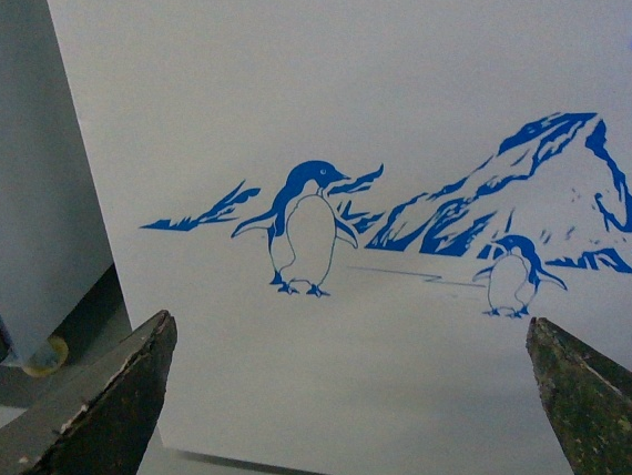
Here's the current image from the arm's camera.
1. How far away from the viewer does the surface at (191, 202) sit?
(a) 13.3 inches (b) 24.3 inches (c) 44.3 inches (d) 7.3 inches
a
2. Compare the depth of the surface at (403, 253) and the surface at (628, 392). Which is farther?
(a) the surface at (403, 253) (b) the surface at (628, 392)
a
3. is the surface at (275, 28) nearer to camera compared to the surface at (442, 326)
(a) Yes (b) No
a
